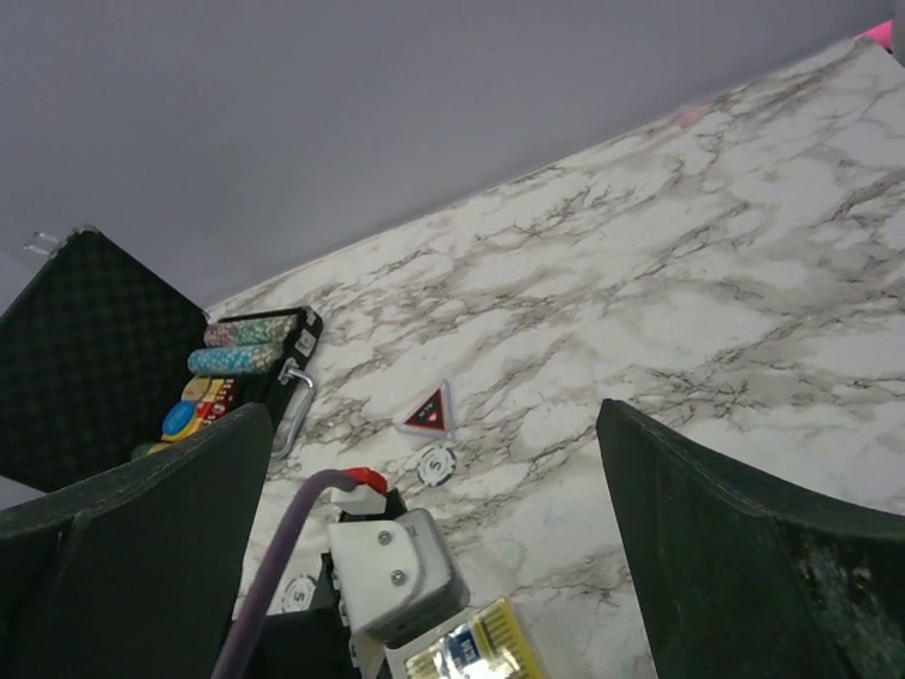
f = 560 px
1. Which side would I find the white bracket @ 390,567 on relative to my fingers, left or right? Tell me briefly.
To reach the white bracket @ 390,567, the hand has to go left.
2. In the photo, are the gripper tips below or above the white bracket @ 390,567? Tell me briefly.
In the photo, the gripper tips are above the white bracket @ 390,567.
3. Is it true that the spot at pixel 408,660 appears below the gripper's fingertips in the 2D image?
Yes.
